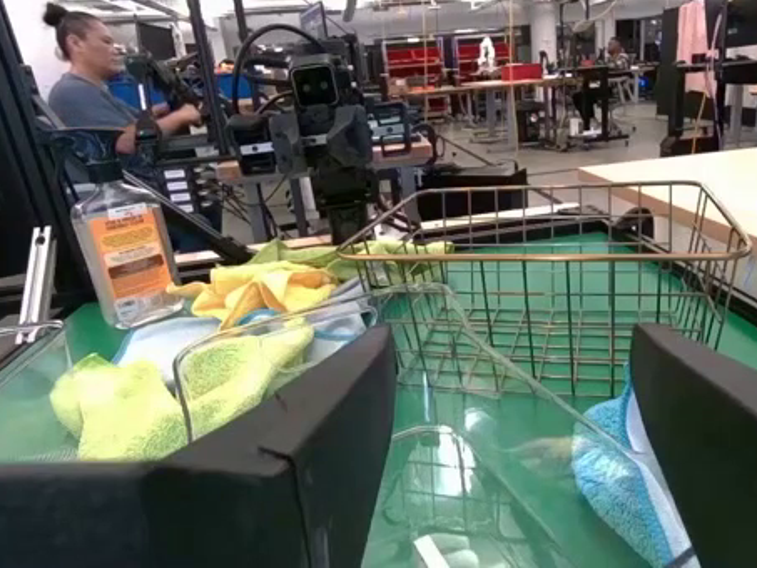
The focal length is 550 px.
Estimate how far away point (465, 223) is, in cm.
85.4
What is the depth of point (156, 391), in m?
0.394
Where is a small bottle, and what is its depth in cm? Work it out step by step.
Pixel: (117, 219)
Edges: (99, 163), (151, 320)
Size in the image = √((151 − 99)² + (320 − 163)²) = 165 px
Physical size ≈ 18.3 cm
Distance = focal length × physical size / size in the image = 550 × 18.3 / 165 = 61.0 cm
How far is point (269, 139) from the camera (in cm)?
56.5
